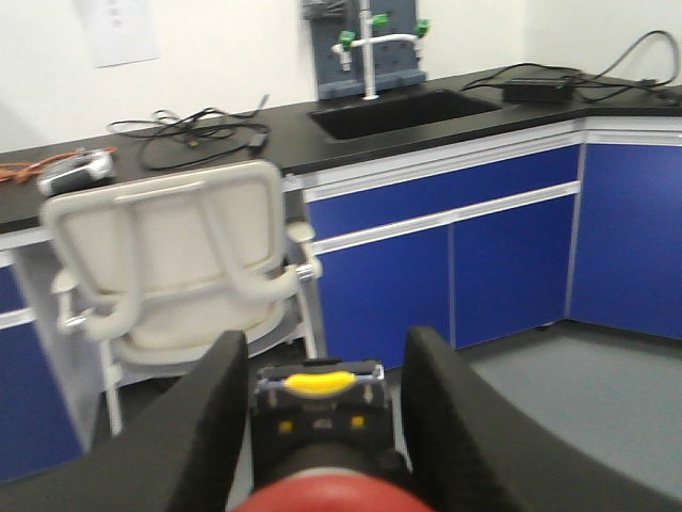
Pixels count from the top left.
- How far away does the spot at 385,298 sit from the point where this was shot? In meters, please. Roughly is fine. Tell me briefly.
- In this image, the depth of the spot at 385,298 is roughly 1.4 m.
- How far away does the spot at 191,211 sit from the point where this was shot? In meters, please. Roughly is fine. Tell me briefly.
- In this image, the depth of the spot at 191,211 is roughly 0.9 m.
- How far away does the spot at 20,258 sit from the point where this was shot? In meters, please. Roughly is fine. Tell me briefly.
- In this image, the depth of the spot at 20,258 is roughly 1.2 m.
